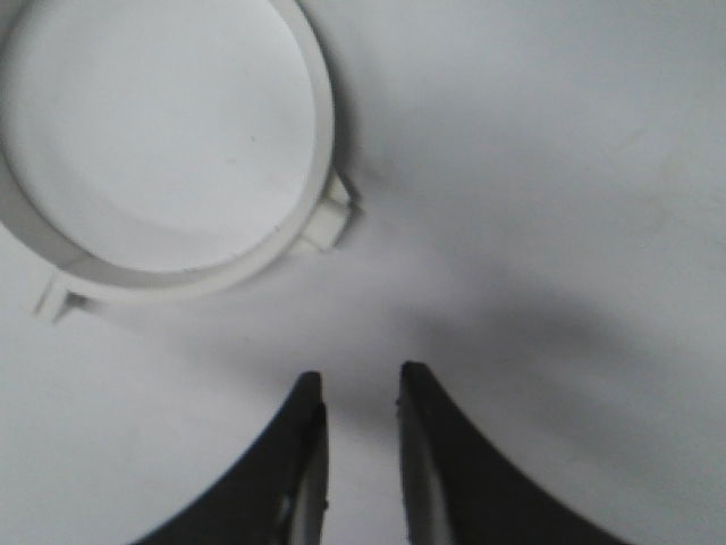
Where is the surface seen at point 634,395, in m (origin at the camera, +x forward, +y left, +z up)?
(0.218, -0.107, -0.053)

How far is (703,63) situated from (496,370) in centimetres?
12.9

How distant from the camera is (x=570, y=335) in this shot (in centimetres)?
21.2

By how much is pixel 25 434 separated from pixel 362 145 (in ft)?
0.544

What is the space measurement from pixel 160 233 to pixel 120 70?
0.055 metres

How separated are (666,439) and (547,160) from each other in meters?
0.123

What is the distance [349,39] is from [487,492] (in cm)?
15.5

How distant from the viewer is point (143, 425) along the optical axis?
0.215 m

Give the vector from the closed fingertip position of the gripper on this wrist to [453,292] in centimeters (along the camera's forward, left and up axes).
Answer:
(9.0, -3.2, 2.0)

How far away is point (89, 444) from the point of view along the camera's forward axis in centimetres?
21.5

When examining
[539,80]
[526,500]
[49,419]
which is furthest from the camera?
[49,419]

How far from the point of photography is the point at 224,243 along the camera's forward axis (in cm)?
19.9

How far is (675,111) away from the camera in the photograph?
0.637 feet

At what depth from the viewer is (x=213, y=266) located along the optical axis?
201mm

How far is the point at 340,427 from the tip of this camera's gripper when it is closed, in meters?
0.107

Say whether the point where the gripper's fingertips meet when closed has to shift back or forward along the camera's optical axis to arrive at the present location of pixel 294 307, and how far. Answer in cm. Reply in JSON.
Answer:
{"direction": "forward", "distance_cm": 8.9}

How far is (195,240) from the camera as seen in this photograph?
19.8 cm

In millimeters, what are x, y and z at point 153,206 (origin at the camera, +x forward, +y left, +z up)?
(195, 71, 18)

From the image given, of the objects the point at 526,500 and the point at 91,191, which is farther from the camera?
the point at 91,191

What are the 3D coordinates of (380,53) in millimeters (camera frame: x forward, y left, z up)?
(187, -7, 68)

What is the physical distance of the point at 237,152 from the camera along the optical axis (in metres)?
0.193

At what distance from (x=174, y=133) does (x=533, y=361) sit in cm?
15.4

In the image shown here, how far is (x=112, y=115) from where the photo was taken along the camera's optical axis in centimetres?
18.7

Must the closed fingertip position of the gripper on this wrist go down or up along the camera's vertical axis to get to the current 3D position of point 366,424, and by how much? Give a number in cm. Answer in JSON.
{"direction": "down", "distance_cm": 3.2}

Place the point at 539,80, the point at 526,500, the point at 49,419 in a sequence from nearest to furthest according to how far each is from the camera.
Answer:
the point at 526,500
the point at 539,80
the point at 49,419

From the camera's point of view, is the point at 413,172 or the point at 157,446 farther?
the point at 157,446
